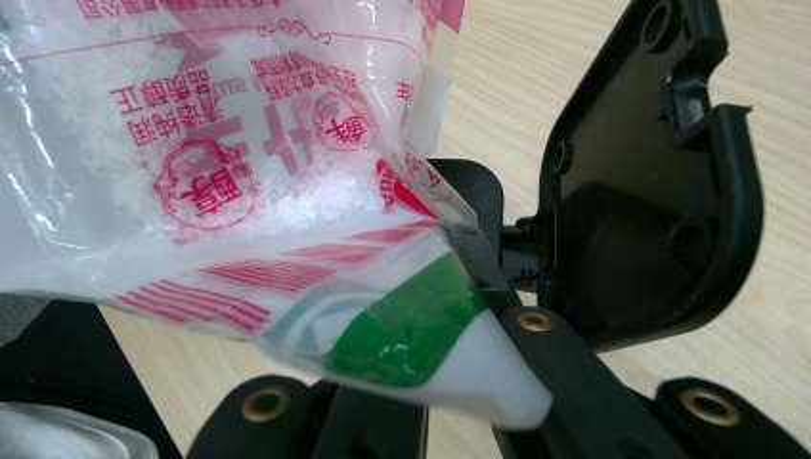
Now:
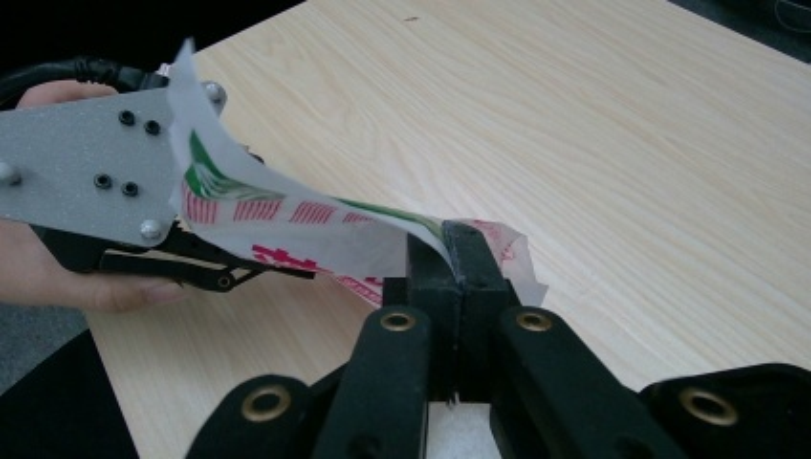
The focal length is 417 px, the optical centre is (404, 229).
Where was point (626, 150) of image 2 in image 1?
out of view
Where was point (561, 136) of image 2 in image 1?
out of view
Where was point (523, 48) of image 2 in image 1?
out of view
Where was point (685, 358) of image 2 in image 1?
hidden
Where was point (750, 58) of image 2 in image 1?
out of view
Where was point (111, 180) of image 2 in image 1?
out of view
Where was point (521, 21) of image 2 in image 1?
out of view
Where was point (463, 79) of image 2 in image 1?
out of view
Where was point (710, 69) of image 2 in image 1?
out of view
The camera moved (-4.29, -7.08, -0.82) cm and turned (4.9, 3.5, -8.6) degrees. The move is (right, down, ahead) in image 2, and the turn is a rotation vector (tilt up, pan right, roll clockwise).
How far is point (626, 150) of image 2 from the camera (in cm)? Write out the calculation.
Match in image 1: out of view, so can't triangulate
Depth ≈ 33.4 cm
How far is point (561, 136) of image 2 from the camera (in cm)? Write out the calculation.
Match in image 1: out of view, so can't triangulate
Depth ≈ 34.4 cm
